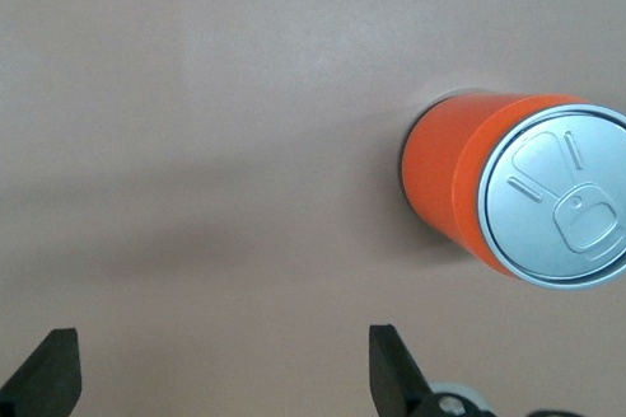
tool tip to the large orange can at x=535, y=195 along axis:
26 cm
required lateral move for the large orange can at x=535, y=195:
Right
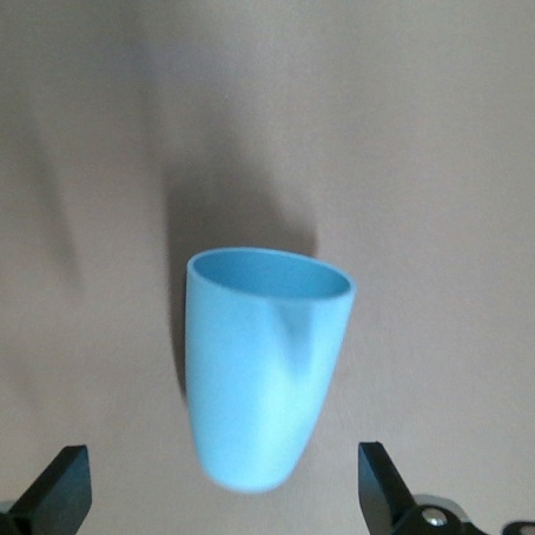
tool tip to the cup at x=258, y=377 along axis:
3 cm
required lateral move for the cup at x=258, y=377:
Right
